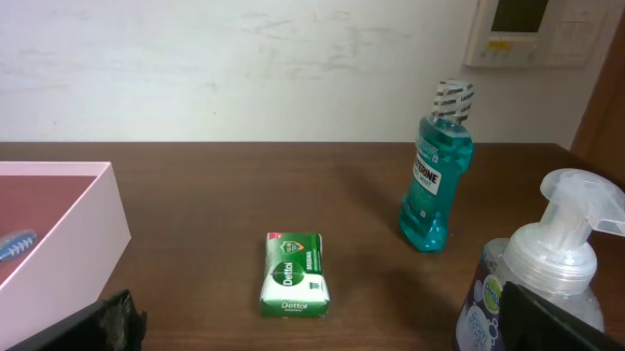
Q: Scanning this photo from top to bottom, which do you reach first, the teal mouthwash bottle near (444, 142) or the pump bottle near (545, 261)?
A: The teal mouthwash bottle
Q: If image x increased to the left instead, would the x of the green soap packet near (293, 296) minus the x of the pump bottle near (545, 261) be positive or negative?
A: Positive
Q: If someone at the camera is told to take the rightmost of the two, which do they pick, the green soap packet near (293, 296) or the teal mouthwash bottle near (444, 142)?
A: The teal mouthwash bottle
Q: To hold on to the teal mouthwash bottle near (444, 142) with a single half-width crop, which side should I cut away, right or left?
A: Left
